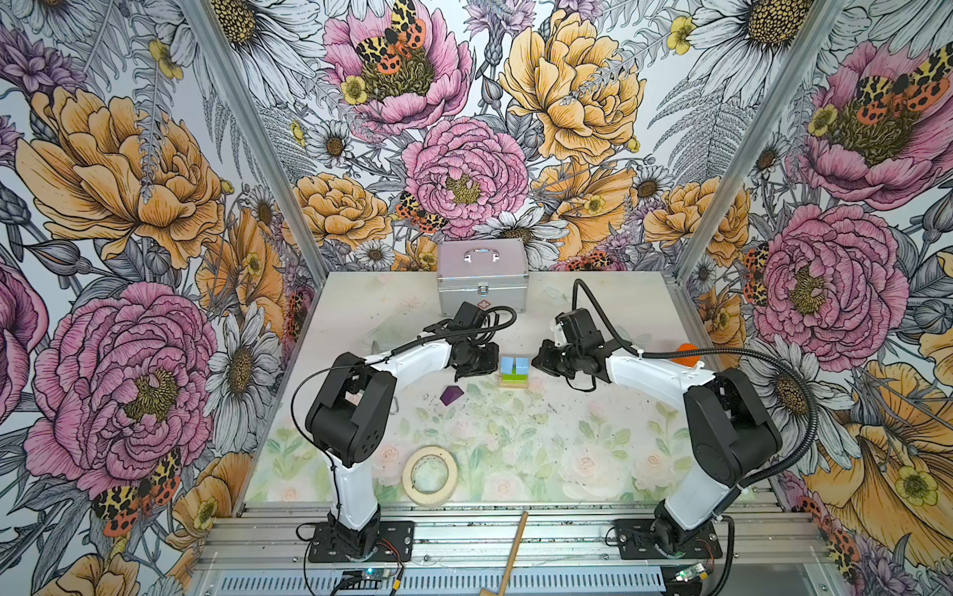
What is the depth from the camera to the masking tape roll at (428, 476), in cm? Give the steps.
Real span: about 12.0 cm
Edges: (408, 455), (449, 496)
Apparent span = sqrt((449 - 408)^2 + (496 - 455)^2) = 58 px
Focal length: about 380 px
Depth = focal length * real span / apparent span = 380 * 12.0 / 58 = 78.6 cm
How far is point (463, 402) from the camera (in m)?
0.947
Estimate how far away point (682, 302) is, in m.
1.197
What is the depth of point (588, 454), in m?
0.866
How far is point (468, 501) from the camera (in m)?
0.806
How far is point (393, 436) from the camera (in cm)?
89.1
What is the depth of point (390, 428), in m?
0.918
